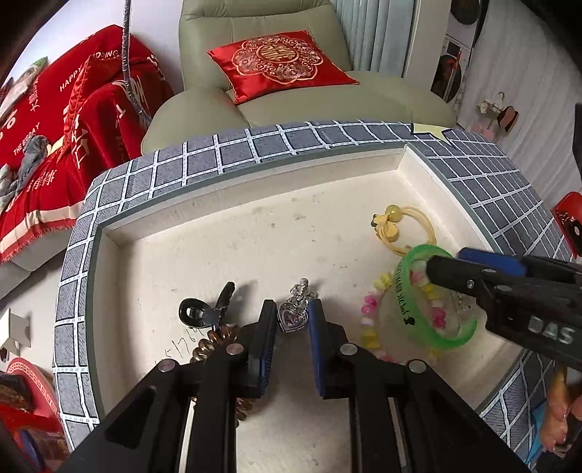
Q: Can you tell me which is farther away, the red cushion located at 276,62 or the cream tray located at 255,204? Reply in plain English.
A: It's the red cushion.
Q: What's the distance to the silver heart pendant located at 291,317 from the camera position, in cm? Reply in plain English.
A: Close to 12.6 cm.
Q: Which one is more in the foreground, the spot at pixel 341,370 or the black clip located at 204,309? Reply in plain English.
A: Looks like the spot at pixel 341,370.
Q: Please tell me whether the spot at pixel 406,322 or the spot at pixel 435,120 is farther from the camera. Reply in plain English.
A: The spot at pixel 435,120 is the farther one.
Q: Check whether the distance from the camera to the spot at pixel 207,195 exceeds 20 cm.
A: No.
